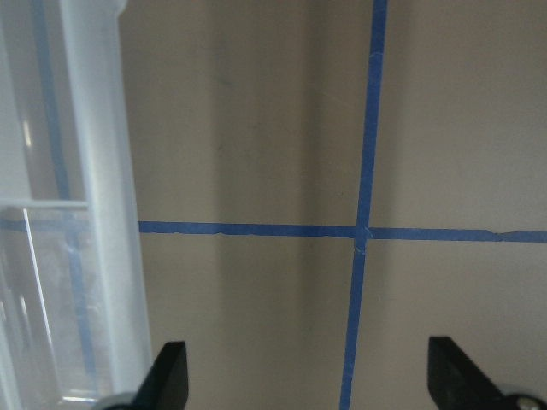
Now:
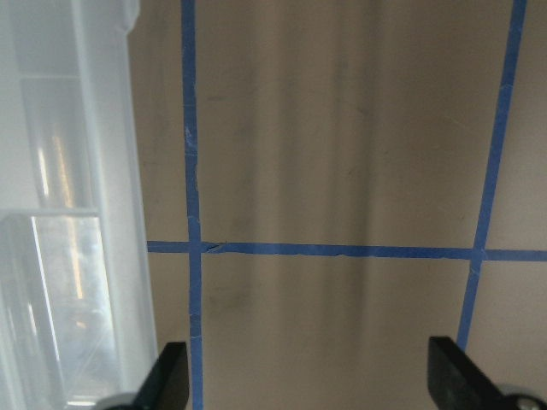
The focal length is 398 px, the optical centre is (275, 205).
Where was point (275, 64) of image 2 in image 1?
[130, 34]
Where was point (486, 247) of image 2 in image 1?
[370, 225]
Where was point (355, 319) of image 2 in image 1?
[240, 298]
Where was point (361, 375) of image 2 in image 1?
[252, 356]
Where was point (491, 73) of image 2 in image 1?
[358, 40]
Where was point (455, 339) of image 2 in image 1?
[346, 320]
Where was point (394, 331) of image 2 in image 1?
[282, 312]
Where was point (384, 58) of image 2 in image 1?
[243, 26]
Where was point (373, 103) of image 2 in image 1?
[237, 74]
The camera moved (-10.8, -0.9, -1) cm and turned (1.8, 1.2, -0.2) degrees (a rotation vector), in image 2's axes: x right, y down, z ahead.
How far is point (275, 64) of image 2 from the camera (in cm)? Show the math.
In image 1: (130, 34)
Lens distortion: small
With the camera's turn undone = (130, 34) rotated by (-1.8, -1.2, 0.2) degrees = (123, 47)
Disparity in x = 123 - 275 = -152 px
Pixels from centre = 123 - 275 = -152 px
Depth = (focal length * move right - pixels from centre * move ahead) / disparity = (398 * (-10.8) - (-152) * (-1)) / (-152) = (-4298.4 - 152) / (-152) = -4450.4 / (-152) = 29.3 cm
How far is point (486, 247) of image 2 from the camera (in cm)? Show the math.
In image 1: (370, 225)
Lens distortion: small
With the camera's turn undone = (370, 225) rotated by (-1.8, -1.2, 0.2) degrees = (361, 238)
Disparity in x = 361 - 486 = -125 px
Pixels from centre = 361 - 275 = 86 px
Depth = (focal length * move right - pixels from centre * move ahead) / disparity = (398 * (-10.8) - 86 * (-1)) / (-125) = (-4298.4 - (-86)) / (-125) = -4212.4 / (-125) = 33.7 cm
